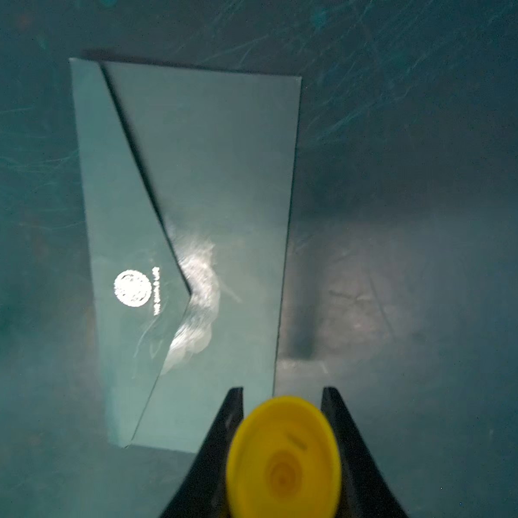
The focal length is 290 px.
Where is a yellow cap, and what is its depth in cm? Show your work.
Location: (283, 457)
Edges: (228, 457), (339, 457)
Size in pixels = 339 - 228 = 111 px
Physical size ≈ 2.5 cm
Depth = focal length · physical size / size in pixels = 290 · 2.5 / 111 = 6.5 cm
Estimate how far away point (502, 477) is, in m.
0.184
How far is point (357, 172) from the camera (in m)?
0.145
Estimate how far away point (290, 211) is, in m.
0.153
